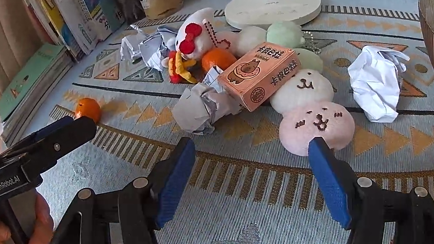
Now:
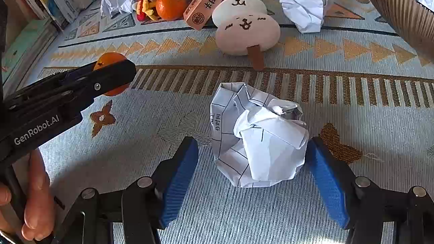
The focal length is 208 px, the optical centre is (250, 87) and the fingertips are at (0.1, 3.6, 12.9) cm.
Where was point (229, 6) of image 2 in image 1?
[294, 89]
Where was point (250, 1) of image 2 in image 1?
[318, 83]
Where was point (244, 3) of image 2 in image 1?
[311, 86]
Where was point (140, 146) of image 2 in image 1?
out of view
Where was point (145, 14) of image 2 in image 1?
[181, 77]
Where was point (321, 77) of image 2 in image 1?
[393, 180]
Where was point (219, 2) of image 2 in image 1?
[286, 80]
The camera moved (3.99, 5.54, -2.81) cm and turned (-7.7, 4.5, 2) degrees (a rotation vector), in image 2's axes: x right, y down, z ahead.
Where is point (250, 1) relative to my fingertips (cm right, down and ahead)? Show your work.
Same point in image 1: (318, 83)
Lens distortion: too large to triangulate
Depth by eye ≈ 18.7 cm
Right of the camera ≈ 0.1 cm
Down from the camera ≈ -8.2 cm
Offset = (right, down, depth) - fingertips = (0.1, -8.2, 18.7) - (0.1, 3.6, 12.9) = (0.0, -11.8, 5.8) cm
Between the fingers? no
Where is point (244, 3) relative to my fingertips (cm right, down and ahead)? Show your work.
Same point in image 1: (311, 86)
Lens distortion: too large to triangulate
Depth by eye ≈ 18.4 cm
Right of the camera ≈ -0.6 cm
Down from the camera ≈ -7.8 cm
Offset = (right, down, depth) - fingertips = (-0.6, -7.8, 18.4) - (0.1, 3.6, 12.9) = (-0.7, -11.4, 5.5) cm
Between the fingers? no
